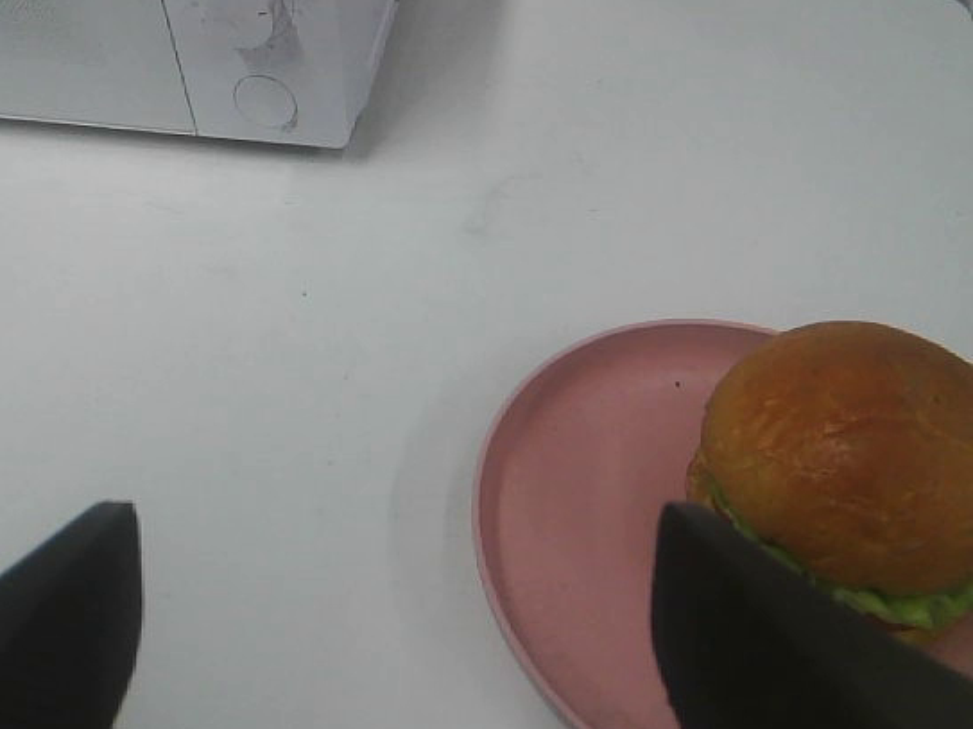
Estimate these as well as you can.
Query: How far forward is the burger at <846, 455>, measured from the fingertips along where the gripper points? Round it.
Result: 15 centimeters
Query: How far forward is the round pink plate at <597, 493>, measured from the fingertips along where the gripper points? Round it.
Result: 24 centimeters
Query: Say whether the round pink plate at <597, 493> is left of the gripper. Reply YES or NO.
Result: NO
